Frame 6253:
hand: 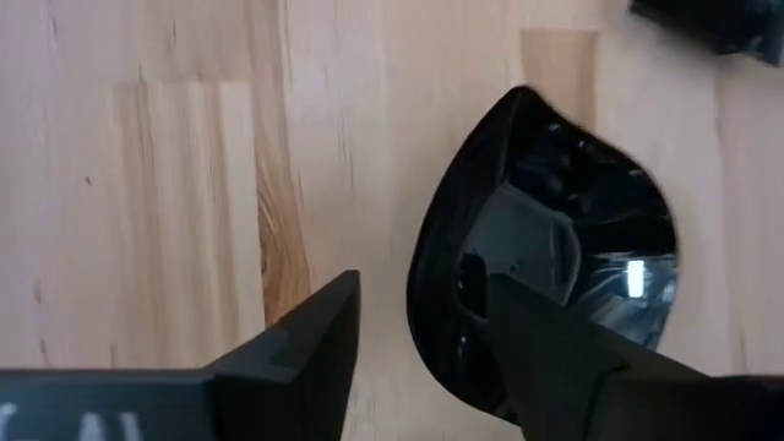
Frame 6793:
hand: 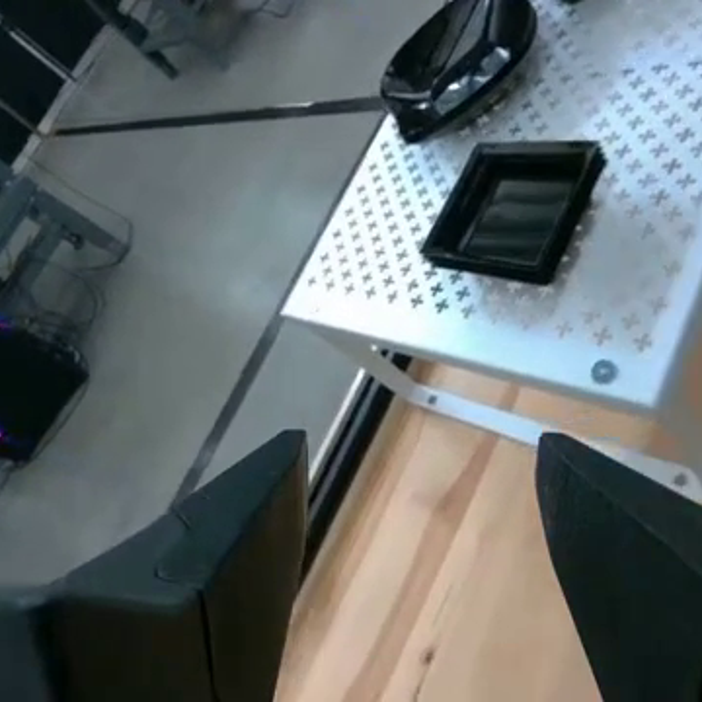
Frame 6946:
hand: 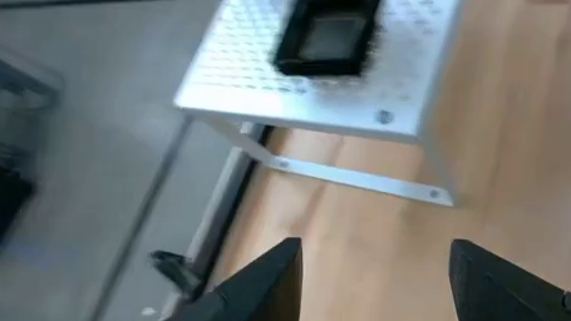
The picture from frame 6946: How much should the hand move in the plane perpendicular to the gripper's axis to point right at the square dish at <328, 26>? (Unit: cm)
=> 2.2 left, then 6.5 up
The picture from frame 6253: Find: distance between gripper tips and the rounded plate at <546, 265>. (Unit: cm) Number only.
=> 4.4
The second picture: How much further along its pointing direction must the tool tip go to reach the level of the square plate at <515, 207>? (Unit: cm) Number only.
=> 18.6
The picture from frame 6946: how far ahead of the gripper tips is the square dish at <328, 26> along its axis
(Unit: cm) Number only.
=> 19.3
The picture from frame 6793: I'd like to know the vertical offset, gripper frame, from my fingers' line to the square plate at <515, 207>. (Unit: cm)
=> 2.2 up
